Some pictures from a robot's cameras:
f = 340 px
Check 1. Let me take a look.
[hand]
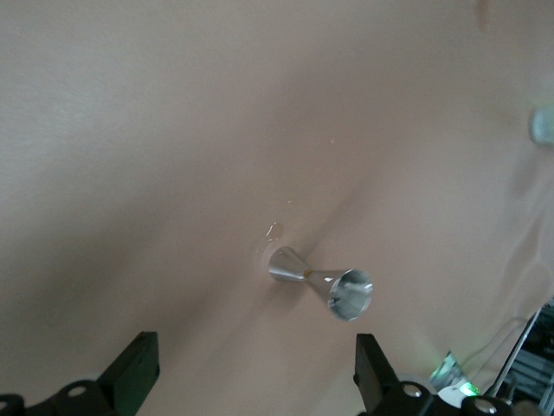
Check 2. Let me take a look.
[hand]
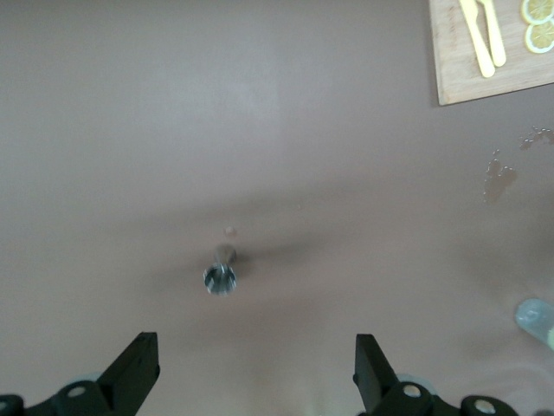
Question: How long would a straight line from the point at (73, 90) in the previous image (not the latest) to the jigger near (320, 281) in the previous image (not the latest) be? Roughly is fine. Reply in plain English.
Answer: Roughly 27 cm in a straight line.

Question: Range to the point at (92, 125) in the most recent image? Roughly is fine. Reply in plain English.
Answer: The point at (92, 125) in the most recent image sits about 53 cm away.

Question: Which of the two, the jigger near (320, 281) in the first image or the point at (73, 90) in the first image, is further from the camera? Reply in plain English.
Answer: The more distant is the jigger near (320, 281) in the first image.

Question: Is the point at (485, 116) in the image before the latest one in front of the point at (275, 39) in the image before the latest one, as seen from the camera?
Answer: No.

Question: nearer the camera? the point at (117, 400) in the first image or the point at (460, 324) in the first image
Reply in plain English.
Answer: The point at (117, 400) in the first image is closest.

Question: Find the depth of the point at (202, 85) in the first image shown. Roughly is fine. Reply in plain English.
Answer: I'd say 32 cm.

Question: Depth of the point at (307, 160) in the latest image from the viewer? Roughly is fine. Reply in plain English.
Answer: Looks like 58 cm.

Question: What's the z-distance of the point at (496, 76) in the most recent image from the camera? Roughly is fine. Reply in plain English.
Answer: It's about 57 cm away.

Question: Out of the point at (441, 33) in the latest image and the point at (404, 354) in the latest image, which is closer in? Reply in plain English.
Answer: The point at (441, 33) in the latest image is closer.

